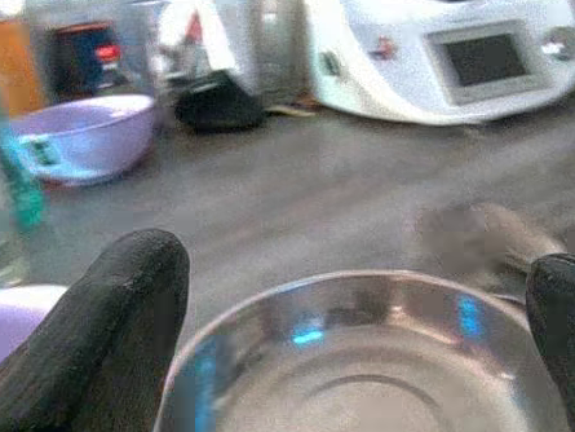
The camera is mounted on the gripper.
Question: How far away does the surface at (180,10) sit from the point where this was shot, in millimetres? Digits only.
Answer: 619

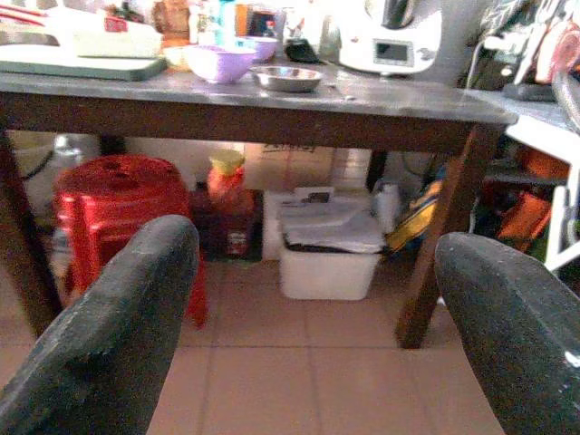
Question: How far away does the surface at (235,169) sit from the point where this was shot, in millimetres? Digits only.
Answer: 1284

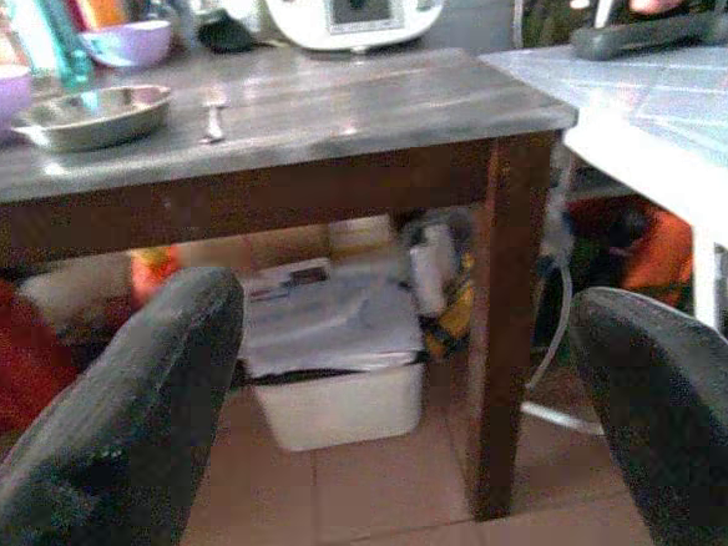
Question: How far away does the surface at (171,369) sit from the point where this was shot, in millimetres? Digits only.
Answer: 67

